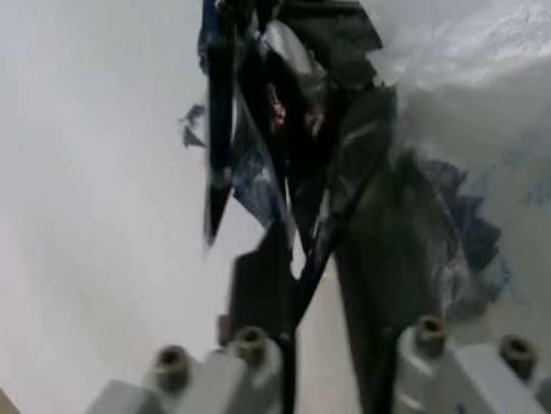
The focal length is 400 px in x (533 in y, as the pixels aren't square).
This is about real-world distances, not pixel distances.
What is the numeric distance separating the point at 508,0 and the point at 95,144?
0.230 m

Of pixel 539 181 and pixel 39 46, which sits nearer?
pixel 539 181

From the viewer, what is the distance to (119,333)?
13.65 inches

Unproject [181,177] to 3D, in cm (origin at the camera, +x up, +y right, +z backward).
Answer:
(1.2, -5.4, -22.8)

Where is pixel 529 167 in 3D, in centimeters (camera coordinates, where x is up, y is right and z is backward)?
(0.9, 7.6, -11.9)

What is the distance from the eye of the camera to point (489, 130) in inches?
4.83

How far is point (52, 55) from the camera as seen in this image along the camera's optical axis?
0.244 m

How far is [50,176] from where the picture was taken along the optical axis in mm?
300

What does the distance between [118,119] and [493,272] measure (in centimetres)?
20.3

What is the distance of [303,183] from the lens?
0.123m

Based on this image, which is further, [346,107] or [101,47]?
[101,47]

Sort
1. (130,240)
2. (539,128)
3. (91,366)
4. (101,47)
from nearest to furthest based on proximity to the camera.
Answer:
(539,128) → (101,47) → (130,240) → (91,366)

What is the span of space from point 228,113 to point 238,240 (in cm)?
11.1

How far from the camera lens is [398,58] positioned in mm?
138

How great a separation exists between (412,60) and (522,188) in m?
0.046

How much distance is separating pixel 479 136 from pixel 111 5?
17.7 centimetres

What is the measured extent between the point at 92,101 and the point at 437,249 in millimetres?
205

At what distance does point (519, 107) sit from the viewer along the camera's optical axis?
0.118 metres

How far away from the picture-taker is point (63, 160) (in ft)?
0.929

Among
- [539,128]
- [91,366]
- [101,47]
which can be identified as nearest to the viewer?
[539,128]

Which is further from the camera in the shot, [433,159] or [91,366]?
[91,366]

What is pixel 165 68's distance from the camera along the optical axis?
0.202 metres

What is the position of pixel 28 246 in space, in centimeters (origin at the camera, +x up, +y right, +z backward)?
(-2.8, -23.5, -37.2)
